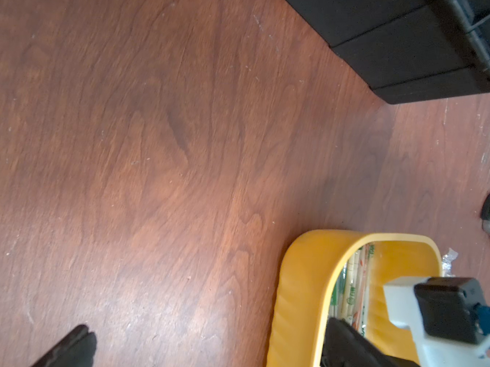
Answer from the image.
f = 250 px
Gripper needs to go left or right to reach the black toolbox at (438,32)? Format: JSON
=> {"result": "right"}
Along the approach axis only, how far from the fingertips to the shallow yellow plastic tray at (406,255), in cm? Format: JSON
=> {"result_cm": 13.5}
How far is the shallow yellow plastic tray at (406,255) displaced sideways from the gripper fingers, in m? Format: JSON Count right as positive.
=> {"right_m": 0.200}
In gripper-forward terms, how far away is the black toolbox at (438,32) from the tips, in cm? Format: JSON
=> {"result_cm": 13.5}
